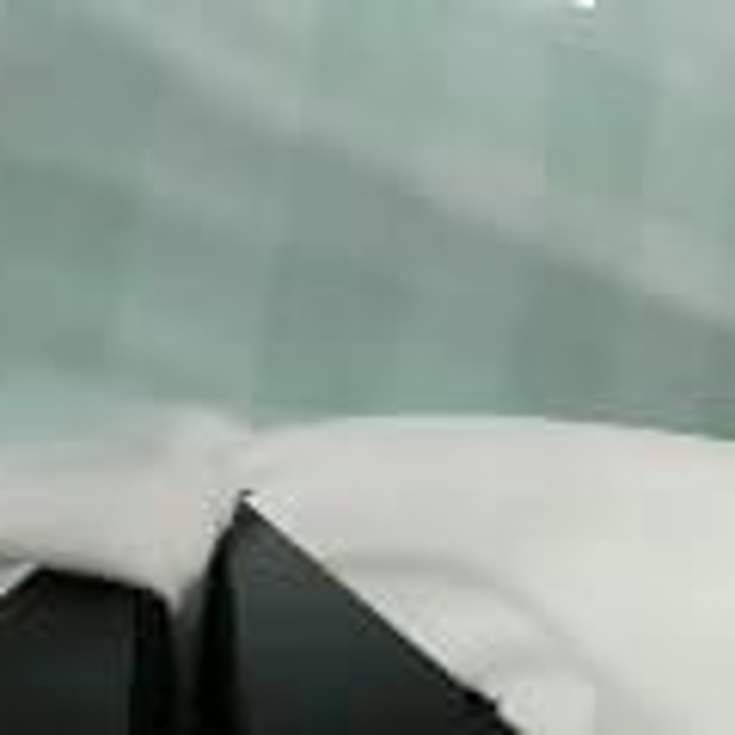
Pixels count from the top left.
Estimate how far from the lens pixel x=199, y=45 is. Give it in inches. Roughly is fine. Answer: About 13 inches.
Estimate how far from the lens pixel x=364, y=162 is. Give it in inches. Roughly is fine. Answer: About 14 inches.
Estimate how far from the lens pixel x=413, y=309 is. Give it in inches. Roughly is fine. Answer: About 14 inches.
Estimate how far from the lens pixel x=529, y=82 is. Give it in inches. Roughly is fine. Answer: About 15 inches.
